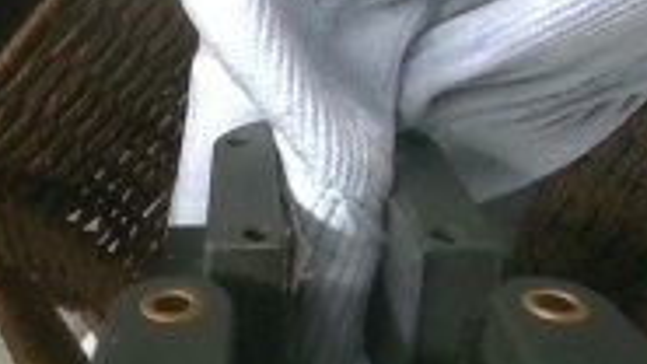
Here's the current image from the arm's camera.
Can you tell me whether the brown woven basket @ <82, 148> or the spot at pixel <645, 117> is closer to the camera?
The spot at pixel <645, 117>.

